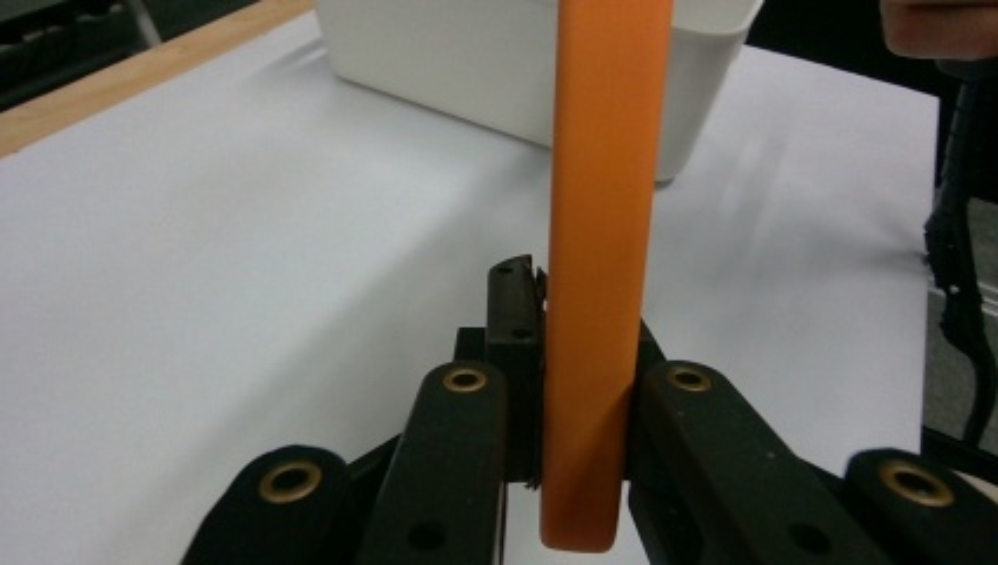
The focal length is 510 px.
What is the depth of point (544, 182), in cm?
31.1
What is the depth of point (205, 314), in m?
0.24
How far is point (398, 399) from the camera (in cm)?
21.5
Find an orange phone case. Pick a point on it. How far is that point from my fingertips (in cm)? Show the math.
Where the fingertips would meet: at (542, 316), depth ≈ 11.4 cm
Orange phone case: at (615, 31), depth ≈ 6.4 cm
Ahead = object depth - fingertip depth = 6.4 - 11.4 = -5.0 cm
Right of the fingertips ≈ 0.5 cm
Down from the fingertips ≈ -3.9 cm
Total distance = sqrt(ahead^2 + right^2 + down^2) = sqrt((-5.0)^2 + 0.5^2 + (-3.9)^2) = 6.4 cm
